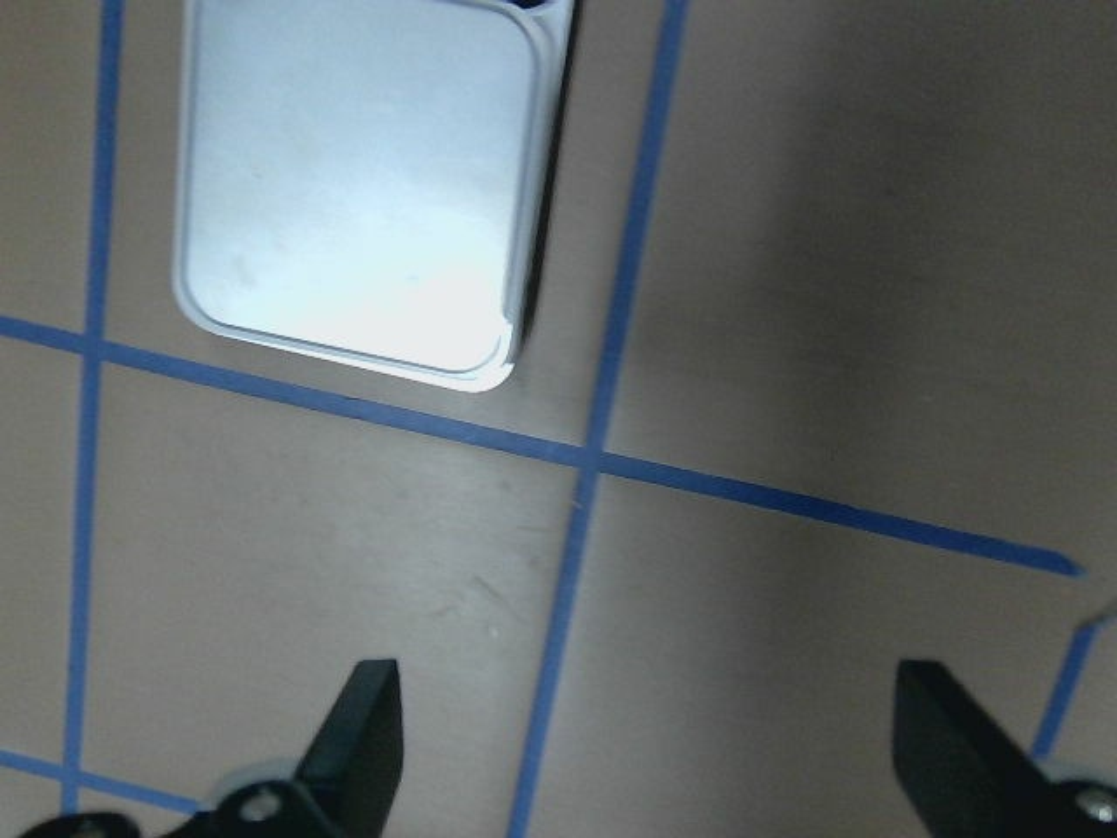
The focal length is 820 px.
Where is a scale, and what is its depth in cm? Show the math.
Pixel: (358, 184)
Edge pixels: (179, 179), (547, 197)
Size in the image = √((547 − 179)² + (197 − 179)²) = 368 px
True size ≈ 16.2 cm
Depth = focal length × true size / size in the image = 820 × 16.2 / 368 = 36.1 cm
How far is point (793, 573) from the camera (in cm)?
39.4
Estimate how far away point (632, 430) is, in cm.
38.1
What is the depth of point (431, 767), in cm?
43.0
